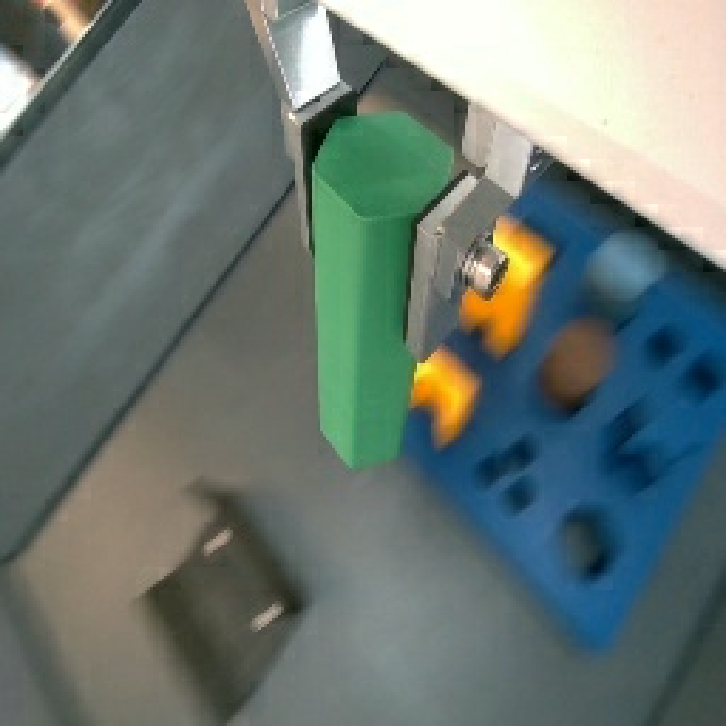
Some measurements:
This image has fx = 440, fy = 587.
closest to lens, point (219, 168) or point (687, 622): Point (687, 622)
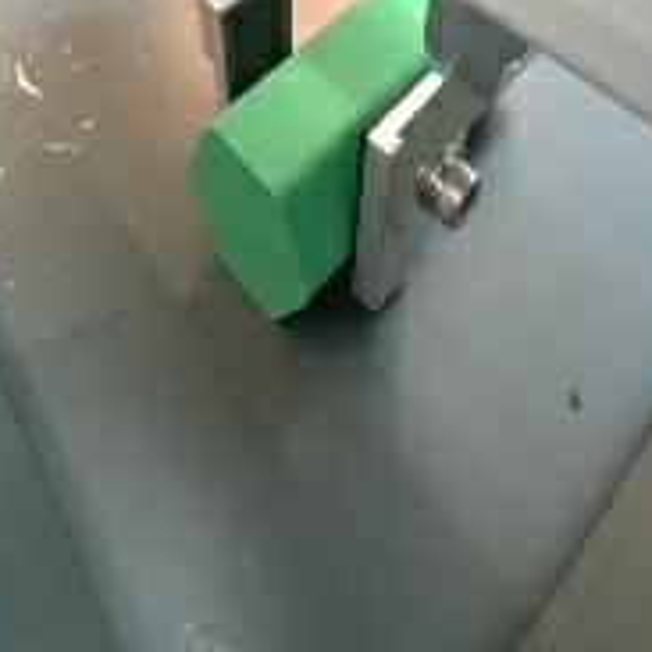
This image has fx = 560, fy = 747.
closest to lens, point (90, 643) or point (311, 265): Point (90, 643)
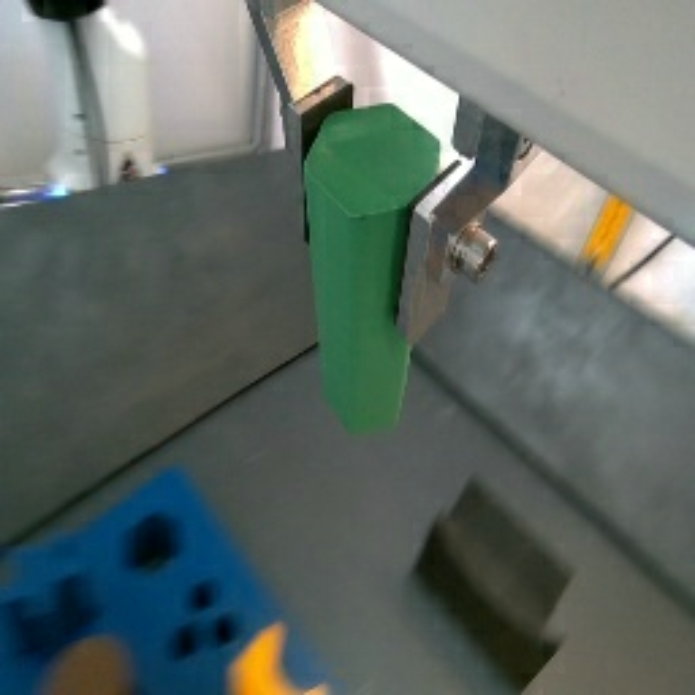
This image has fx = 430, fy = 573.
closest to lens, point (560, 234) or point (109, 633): Point (109, 633)
